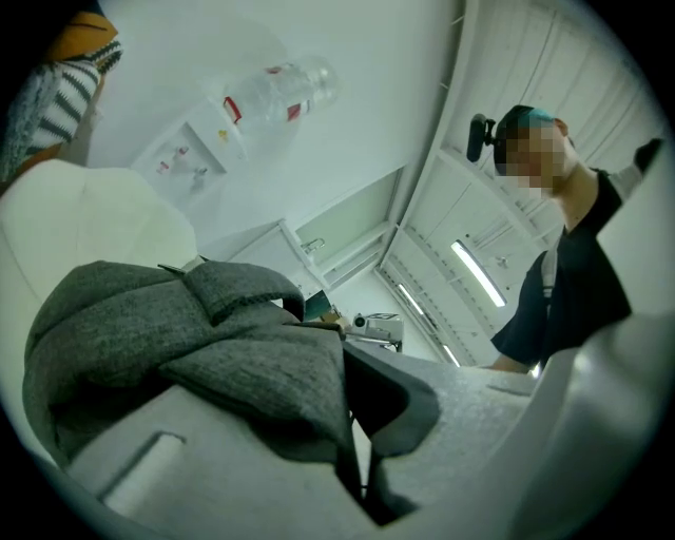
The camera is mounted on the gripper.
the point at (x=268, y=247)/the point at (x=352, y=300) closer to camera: point at (x=268, y=247)
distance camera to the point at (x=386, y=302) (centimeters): 538
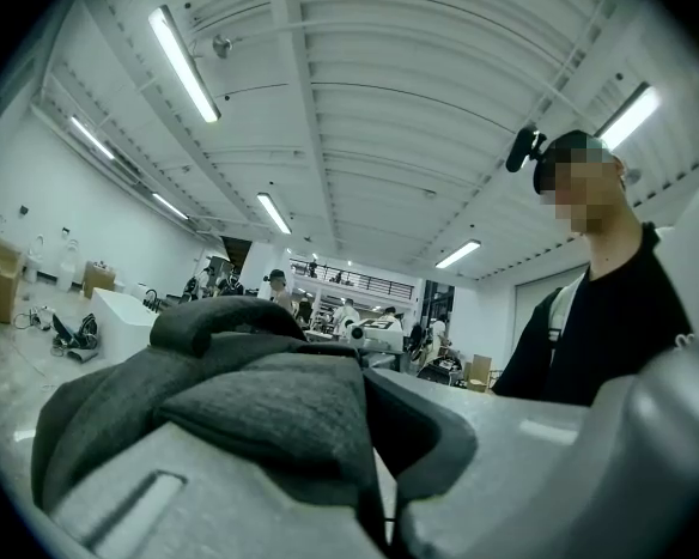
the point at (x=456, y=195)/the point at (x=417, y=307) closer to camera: point at (x=456, y=195)
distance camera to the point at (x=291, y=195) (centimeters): 269
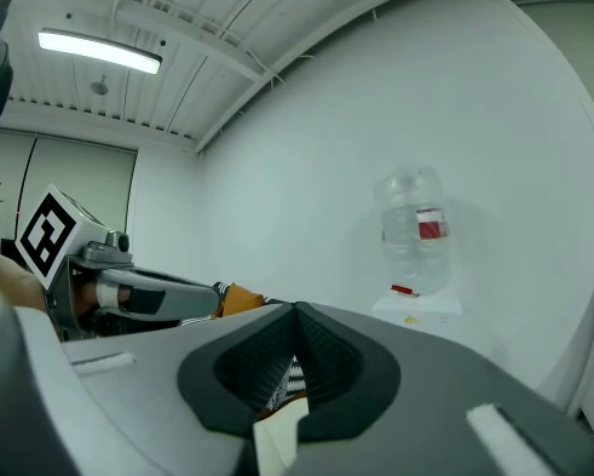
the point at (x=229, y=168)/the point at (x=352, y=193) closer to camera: point at (x=352, y=193)
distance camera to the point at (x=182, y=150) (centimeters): 274
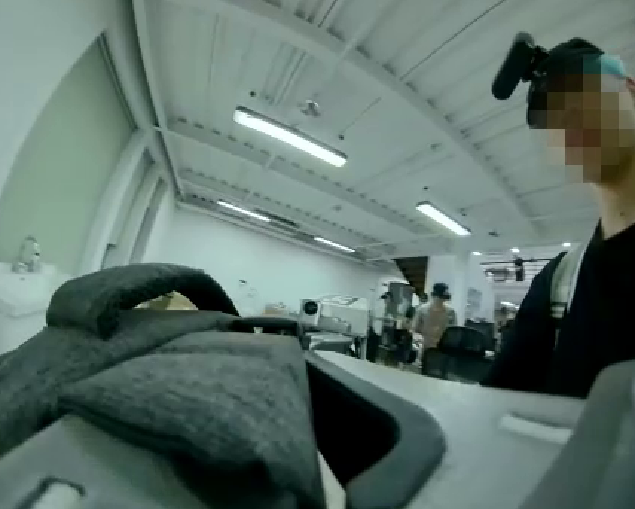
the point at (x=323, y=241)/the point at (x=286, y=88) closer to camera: point at (x=286, y=88)
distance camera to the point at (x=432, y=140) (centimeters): 206
